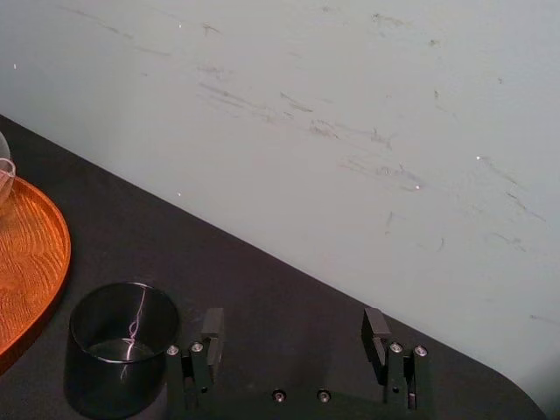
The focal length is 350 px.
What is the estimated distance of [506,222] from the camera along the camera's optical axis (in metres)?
0.348

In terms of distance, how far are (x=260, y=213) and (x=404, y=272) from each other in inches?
7.31

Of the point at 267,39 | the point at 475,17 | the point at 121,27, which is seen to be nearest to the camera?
the point at 475,17

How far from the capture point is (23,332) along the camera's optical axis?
0.740ft

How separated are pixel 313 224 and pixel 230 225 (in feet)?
0.364

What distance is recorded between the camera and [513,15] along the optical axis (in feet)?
0.966

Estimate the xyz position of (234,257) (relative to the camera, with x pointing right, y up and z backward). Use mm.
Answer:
(-55, -50, -404)

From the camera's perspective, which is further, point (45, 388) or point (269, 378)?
point (269, 378)

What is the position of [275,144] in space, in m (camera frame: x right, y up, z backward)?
(-0.008, 0.081, -0.396)

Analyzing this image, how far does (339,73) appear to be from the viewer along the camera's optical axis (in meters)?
0.352

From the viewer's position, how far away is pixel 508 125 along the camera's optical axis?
12.62 inches

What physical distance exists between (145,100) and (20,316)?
0.284m

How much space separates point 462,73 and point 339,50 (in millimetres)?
118

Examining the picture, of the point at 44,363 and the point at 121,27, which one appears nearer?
the point at 44,363

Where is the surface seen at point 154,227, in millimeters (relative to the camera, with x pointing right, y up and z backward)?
(-149, -14, -401)

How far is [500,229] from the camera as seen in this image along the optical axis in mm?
352

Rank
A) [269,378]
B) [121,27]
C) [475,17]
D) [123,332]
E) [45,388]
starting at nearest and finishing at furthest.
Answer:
[45,388]
[123,332]
[269,378]
[475,17]
[121,27]

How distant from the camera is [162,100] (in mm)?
422

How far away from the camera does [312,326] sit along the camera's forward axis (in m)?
0.351

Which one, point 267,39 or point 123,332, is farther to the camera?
point 267,39

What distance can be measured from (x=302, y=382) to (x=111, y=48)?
0.434m

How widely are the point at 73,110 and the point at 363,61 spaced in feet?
1.274

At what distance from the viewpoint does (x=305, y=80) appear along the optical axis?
14.32 inches
